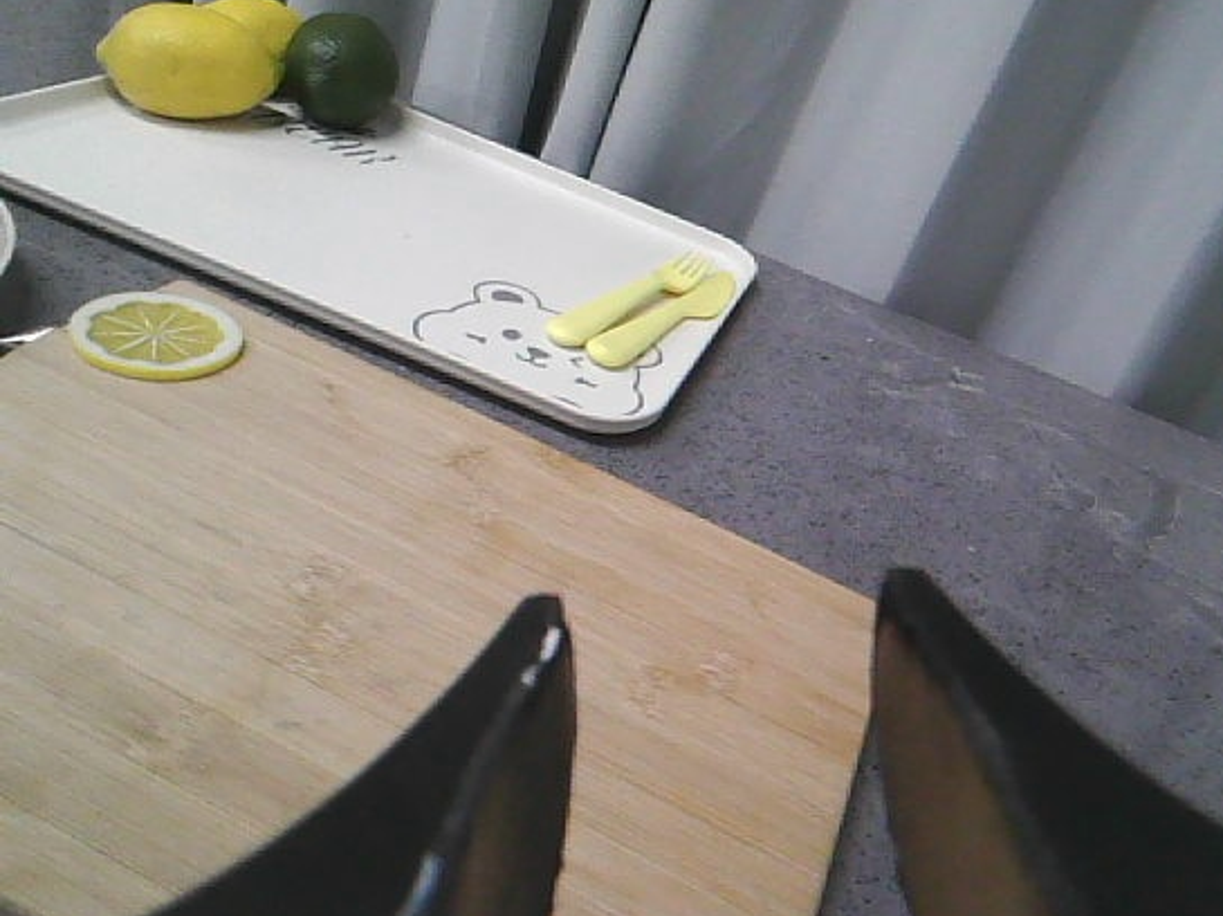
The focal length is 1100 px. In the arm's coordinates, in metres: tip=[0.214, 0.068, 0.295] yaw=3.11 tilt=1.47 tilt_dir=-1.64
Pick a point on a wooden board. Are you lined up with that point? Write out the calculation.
Wooden board: pixel (256, 557)
Going straight down, the gripper lands: below the image
Gap right in the image ≈ -0.104 m
Gap up in the image ≈ 0.190 m
Image right, in the arm's axes = (cos(yaw), sin(yaw)) = (cos(3.11), sin(3.11)) = (-1.000, 0.032)
Image up, in the arm's axes = (-sin(yaw), cos(yaw)) = (-0.032, -1.000)
Move = gap right × image right + gap up × image up = -0.104 × (-1.000, 0.032) + 0.190 × (-0.032, -1.000) = (0.098, -0.193) m
Goal = tip + move = (0.214, 0.068) + (0.098, -0.193) = (0.312, -0.125) m
Distance to move = √(0.098² + (-0.193)²) = 0.216 m
Lined up (within 0.02 m)? 0.216 ≥ 0.02, so no
